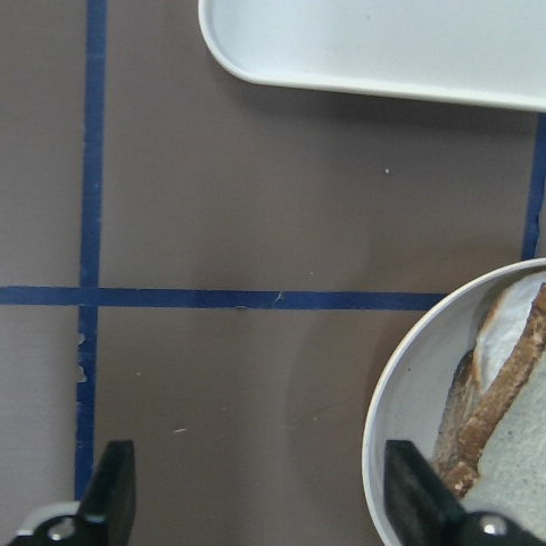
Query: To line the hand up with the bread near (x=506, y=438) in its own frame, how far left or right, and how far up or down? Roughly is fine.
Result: right 13 centimetres, down 3 centimetres
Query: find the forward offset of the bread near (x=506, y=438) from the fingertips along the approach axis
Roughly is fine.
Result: around 10 centimetres
